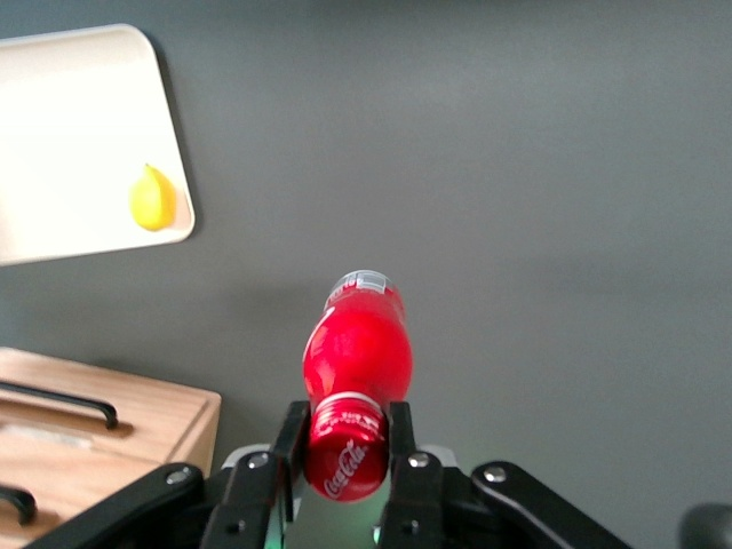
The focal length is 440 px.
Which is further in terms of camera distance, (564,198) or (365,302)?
(564,198)

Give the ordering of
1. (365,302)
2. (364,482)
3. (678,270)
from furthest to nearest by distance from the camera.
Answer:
(678,270), (365,302), (364,482)

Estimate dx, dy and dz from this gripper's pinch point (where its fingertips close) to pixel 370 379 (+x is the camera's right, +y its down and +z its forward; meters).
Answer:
(0.009, -0.014, 0.012)

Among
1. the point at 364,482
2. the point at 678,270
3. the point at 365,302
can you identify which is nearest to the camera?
the point at 364,482

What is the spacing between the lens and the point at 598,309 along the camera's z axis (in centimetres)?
63.4

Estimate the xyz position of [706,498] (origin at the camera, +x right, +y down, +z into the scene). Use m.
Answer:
(0.561, 0.374, 0.733)

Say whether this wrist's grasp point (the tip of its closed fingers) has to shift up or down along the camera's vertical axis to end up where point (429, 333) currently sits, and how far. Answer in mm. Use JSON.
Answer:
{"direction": "down", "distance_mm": 31}

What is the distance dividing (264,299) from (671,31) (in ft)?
2.03

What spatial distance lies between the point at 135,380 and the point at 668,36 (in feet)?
2.80

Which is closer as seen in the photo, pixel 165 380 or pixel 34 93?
pixel 34 93

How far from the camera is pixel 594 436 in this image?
0.69m

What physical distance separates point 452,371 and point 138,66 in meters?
0.58

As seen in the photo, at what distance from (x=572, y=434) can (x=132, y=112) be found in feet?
2.57

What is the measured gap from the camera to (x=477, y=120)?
55.8 cm

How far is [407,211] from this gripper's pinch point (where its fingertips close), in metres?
0.46

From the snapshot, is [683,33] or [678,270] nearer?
[683,33]

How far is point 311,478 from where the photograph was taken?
0.436ft

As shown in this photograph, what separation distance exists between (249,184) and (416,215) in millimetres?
224

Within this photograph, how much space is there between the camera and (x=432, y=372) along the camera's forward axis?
2.165 ft

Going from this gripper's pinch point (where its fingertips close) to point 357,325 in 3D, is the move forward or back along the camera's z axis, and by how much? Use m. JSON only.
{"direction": "forward", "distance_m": 0.033}

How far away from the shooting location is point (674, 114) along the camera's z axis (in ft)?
1.82

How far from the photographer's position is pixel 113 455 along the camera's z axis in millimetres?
549

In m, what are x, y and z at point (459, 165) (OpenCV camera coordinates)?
(0.115, -0.143, 0.574)

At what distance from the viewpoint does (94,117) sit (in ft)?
1.81

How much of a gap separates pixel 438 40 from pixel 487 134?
0.421ft

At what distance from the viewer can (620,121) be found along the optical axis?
0.56 m

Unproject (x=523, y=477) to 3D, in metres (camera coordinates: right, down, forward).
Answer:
(0.034, 0.046, 0.098)
